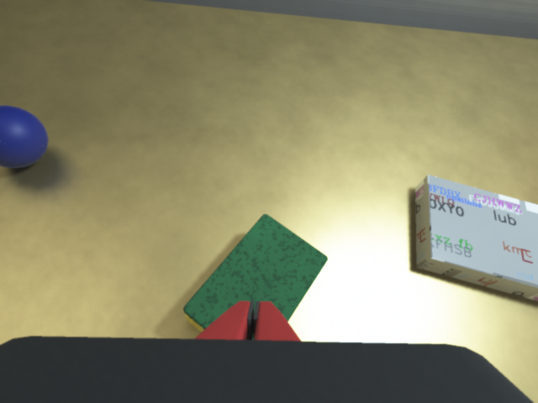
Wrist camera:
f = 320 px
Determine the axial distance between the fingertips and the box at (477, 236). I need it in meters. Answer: 0.171 m
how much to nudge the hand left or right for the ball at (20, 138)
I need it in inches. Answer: left by 8.4 in
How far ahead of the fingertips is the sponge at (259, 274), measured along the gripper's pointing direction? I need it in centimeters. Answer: 10.5 cm
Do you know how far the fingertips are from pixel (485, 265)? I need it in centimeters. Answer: 25.6 cm
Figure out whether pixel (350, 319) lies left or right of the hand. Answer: right
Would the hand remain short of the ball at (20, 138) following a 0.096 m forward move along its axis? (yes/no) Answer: yes
